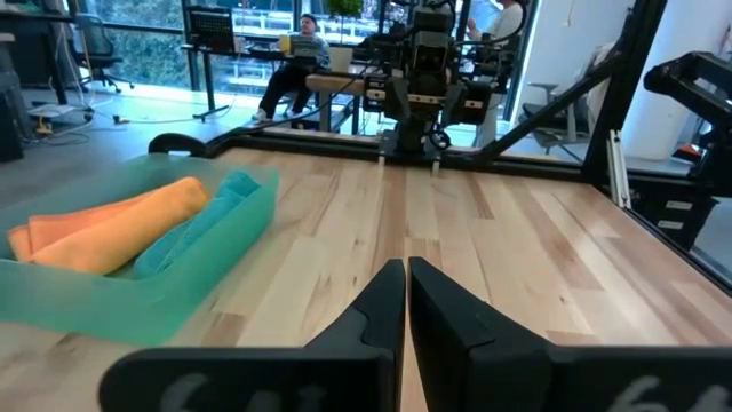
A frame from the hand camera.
Next, the distance between the point at (706, 270) and the point at (655, 319). [inches]
Around 6.6in

What's the range from the camera to the point at (532, 166), in inches?
Around 29.0in

What's the distance from my viewpoint to the point at (706, 270), in inches?
Around 18.0in

What's the distance to the point at (356, 291) from the camera position, in inches?
Around 14.3in

Would the point at (153, 104) be farther from the viewpoint than the point at (707, 103)?
Yes

What is the depth value of the point at (655, 319), in inches?
Around 14.3in

Where along the depth axis is the point at (12, 151), counting from the camera, in inches?
Around 103.8in

What is the direct line distance between the point at (153, 104) and the point at (532, 166), in inches?
Around 169.4in

